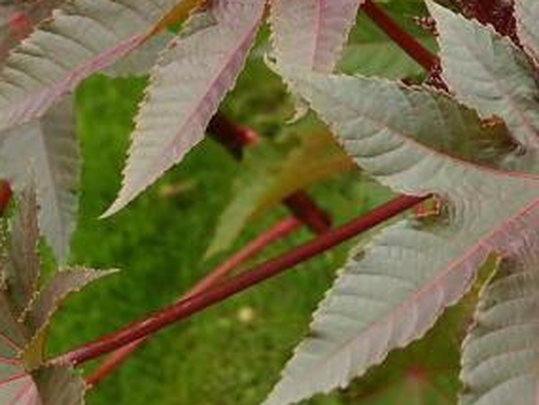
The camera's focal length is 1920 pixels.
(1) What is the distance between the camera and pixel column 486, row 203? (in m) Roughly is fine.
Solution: about 0.61 meters
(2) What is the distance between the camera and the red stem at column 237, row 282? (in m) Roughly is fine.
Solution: about 0.63 meters
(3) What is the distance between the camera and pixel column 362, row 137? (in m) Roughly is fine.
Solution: about 0.60 meters
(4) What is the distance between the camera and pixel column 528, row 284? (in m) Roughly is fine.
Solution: about 0.59 meters
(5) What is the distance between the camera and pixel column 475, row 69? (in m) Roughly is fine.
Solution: about 0.61 meters
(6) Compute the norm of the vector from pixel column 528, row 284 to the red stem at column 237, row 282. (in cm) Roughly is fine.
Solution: about 10 centimeters
